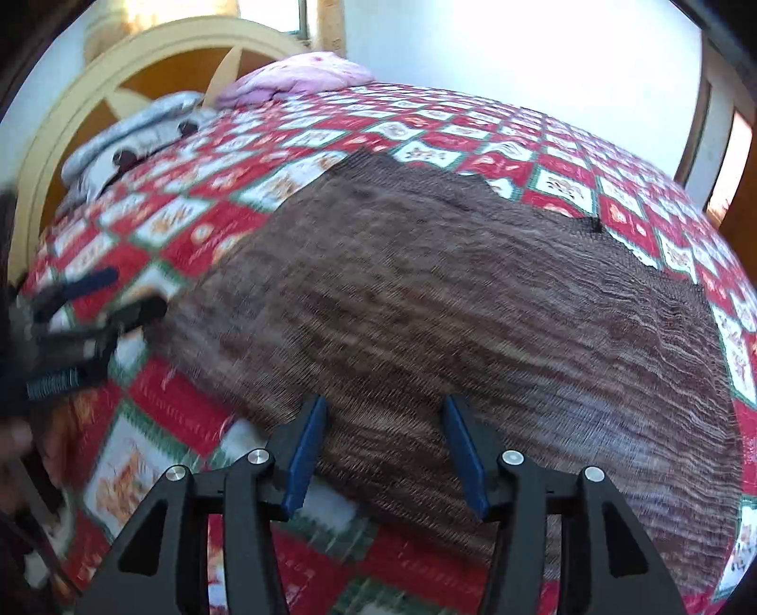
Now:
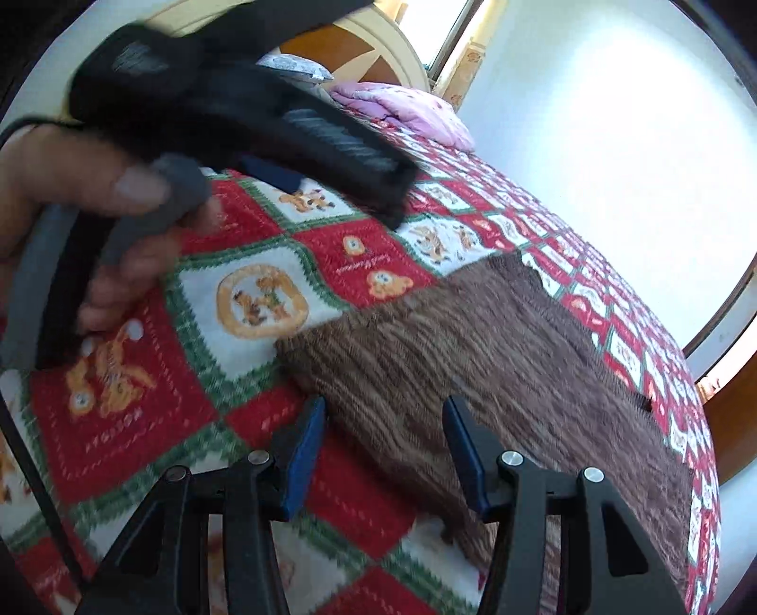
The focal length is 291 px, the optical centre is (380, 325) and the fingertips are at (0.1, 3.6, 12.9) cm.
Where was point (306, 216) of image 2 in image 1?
[168, 233]
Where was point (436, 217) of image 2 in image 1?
[294, 162]
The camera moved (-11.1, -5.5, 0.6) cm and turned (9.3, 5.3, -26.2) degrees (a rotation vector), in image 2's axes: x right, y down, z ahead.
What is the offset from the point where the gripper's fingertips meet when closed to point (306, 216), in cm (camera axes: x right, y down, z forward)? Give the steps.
Same point in image 1: (168, 233)
Lens distortion: too large to triangulate
Depth by eye ≈ 20.7 cm
Right of the camera ≈ -5.7 cm
Down from the camera ≈ -8.3 cm
From the fingertips = (right, down, depth) - fingertips = (-5.7, -8.3, 20.7) - (0.1, 3.6, 12.9) = (-5.8, -11.9, 7.8) cm
Would closing now pinch that exact spot? no
